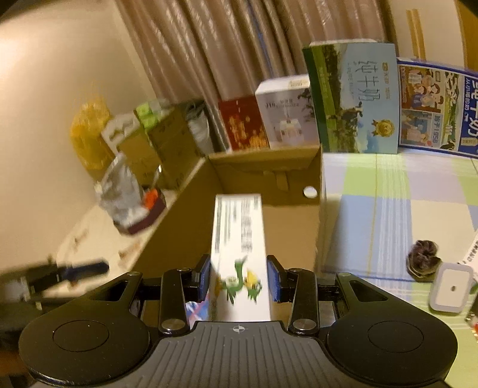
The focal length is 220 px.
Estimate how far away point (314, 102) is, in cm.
44.0
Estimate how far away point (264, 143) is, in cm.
59.1
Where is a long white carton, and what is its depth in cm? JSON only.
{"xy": [238, 282], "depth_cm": 12.1}
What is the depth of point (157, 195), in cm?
106.4
